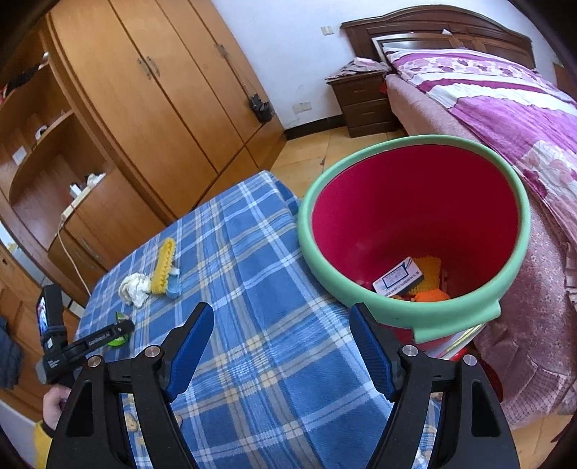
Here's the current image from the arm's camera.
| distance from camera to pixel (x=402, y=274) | 35.2 cm |
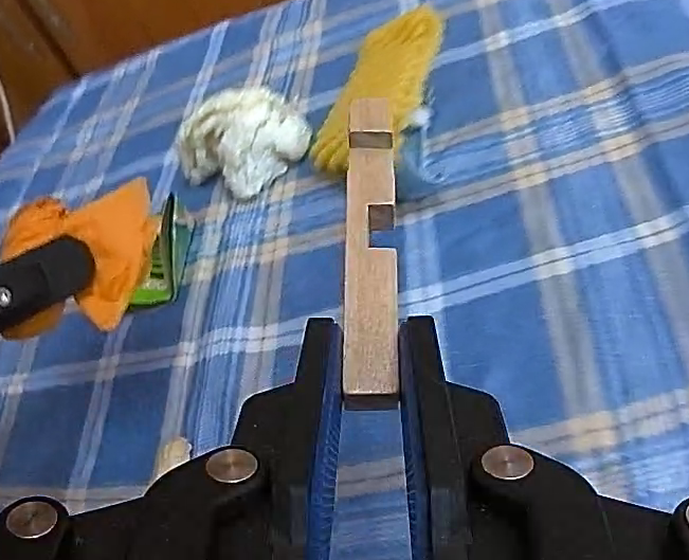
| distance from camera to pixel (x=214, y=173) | 34.6 cm |
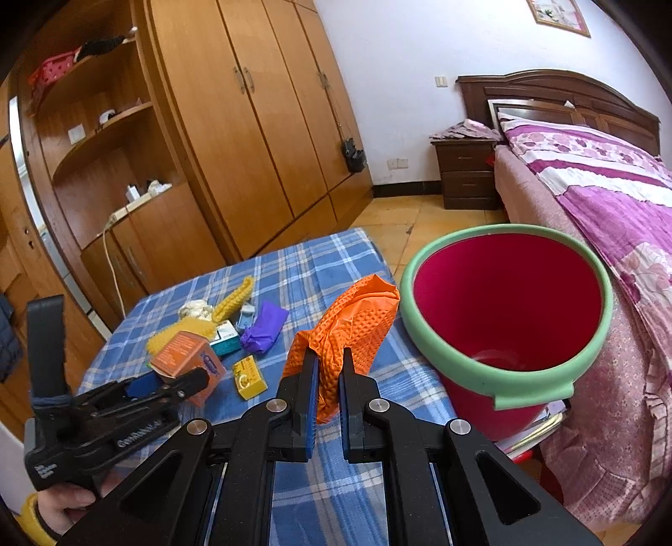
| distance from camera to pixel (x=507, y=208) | 108.1 cm |
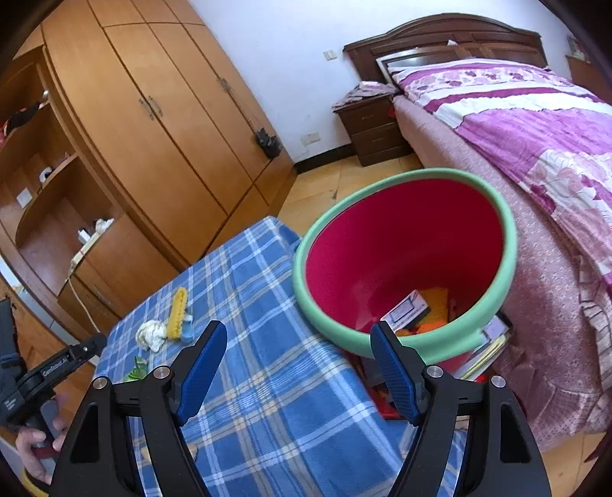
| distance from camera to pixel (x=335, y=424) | 15.1 cm |
